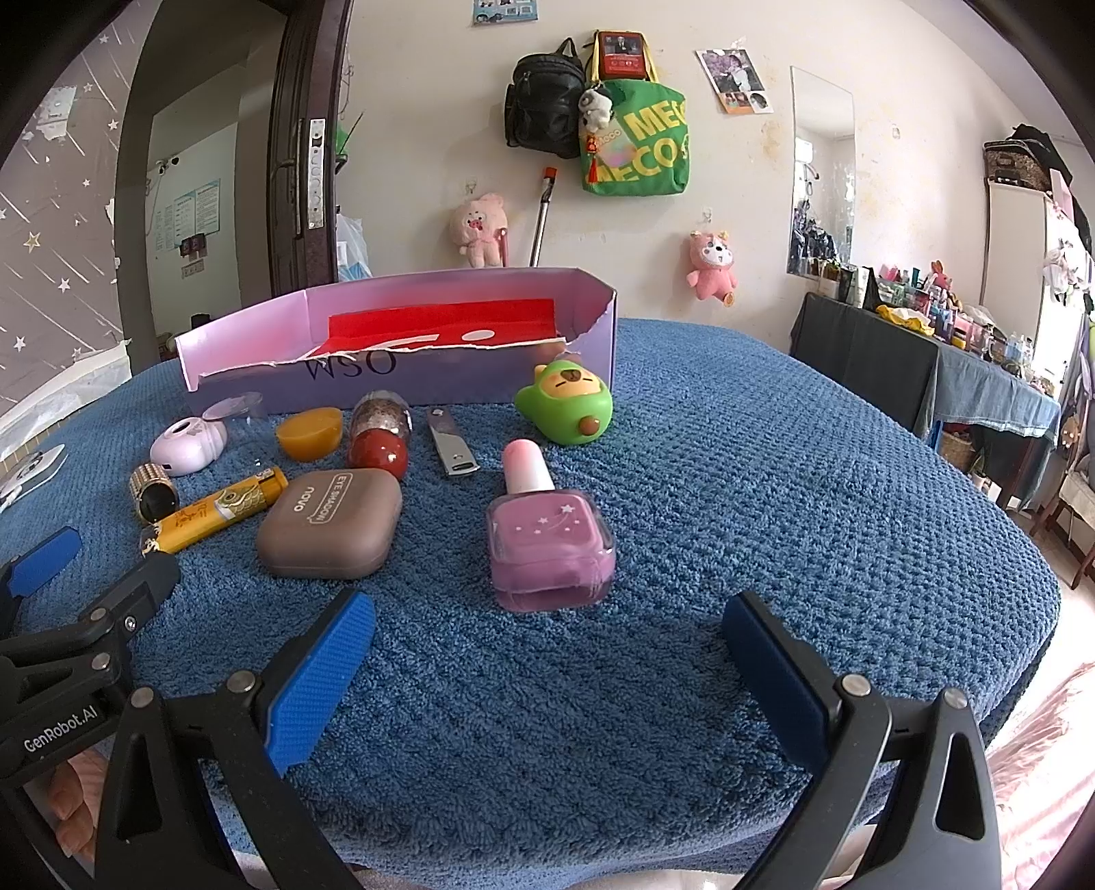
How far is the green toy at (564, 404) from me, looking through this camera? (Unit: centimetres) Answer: Around 18.8cm.
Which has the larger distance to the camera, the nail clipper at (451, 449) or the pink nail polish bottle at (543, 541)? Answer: The nail clipper is deeper.
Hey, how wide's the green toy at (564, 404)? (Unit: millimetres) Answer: roughly 43mm
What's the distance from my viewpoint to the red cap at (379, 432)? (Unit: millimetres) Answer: 165mm.
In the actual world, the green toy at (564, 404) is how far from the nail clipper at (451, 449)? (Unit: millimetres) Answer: ~55mm
